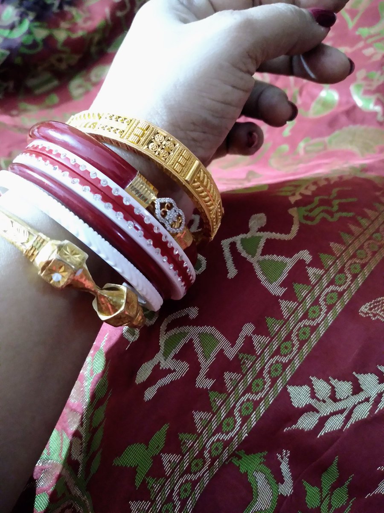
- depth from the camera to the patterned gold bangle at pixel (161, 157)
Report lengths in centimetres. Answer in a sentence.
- Seen from the camera, the patterned gold bangle at pixel (161, 157) lies at a depth of 17.4cm.
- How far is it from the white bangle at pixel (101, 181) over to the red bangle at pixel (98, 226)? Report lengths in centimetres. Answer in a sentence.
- The actual distance between the white bangle at pixel (101, 181) and the red bangle at pixel (98, 226) is close to 1.4cm.
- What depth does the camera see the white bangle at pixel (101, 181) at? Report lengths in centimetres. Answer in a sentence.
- Relative to the camera, the white bangle at pixel (101, 181) sits at a depth of 16.7cm.
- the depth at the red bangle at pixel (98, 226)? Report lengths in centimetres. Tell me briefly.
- The depth of the red bangle at pixel (98, 226) is 16.8cm.
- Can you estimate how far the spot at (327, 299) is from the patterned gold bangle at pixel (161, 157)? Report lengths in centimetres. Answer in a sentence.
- distance from the patterned gold bangle at pixel (161, 157) to the spot at (327, 299) is roughly 7.6cm
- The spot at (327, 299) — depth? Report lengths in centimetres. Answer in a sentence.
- Seen from the camera, the spot at (327, 299) lies at a depth of 18.9cm.
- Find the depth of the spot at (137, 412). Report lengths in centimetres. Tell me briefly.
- The spot at (137, 412) lies at roughly 17.9cm from the camera.
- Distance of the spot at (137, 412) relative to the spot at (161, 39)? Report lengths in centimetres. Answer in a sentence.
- The real-world distance between the spot at (161, 39) and the spot at (137, 412) is approximately 13.3cm.
